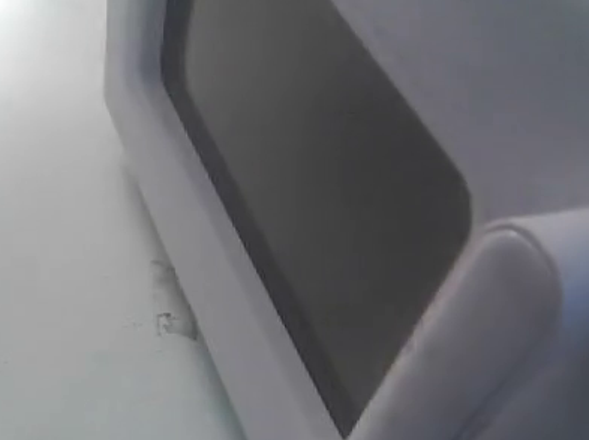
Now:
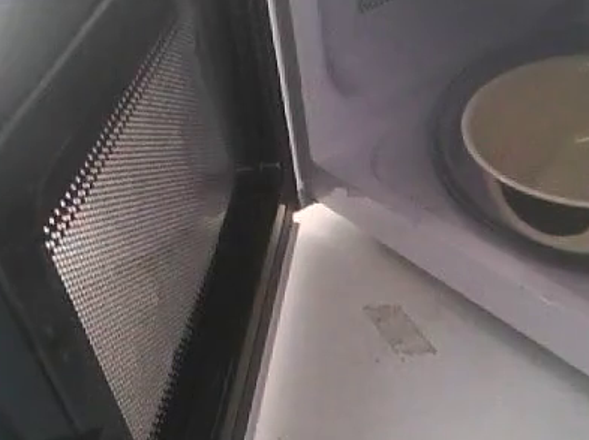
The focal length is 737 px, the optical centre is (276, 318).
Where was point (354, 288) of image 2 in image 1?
[156, 236]
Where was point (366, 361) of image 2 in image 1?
[124, 322]
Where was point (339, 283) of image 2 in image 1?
[144, 225]
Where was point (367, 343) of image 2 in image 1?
[136, 303]
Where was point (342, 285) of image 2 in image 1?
[146, 228]
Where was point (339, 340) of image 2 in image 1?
[109, 288]
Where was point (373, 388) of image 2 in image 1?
[115, 354]
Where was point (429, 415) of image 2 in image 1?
[154, 404]
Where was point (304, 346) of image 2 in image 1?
[70, 280]
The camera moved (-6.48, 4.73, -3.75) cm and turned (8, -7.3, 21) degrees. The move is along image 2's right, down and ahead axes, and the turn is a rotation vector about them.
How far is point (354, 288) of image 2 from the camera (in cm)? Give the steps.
Same point in image 1: (156, 236)
Lens distortion: small
Without the rotation = (156, 236) rotated by (-8, 7.3, -21) degrees = (247, 368)
Shift in x = 247 - 354 = -107 px
Pixels from centre = 247 - 276 = -29 px
Depth = (focal length * move right - pixels from centre * move ahead) / shift = (737 * (-6.48) - (-29) * (-3.75)) / (-107) = (-4775.76 - 108.75) / (-107) = -4884.51 / (-107) = 45.6 cm
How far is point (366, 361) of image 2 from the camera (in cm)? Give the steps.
Same point in image 1: (124, 322)
Lens distortion: small
Without the rotation = (124, 322) rotated by (-8, 7.3, -21) degrees = (247, 460)
Shift in x = 247 - 366 = -119 px
Pixels from centre = 247 - 276 = -29 px
Depth = (focal length * move right - pixels from centre * move ahead) / shift = (737 * (-6.48) - (-29) * (-3.75)) / (-119) = (-4775.76 - 108.75) / (-119) = -4884.51 / (-119) = 41.0 cm
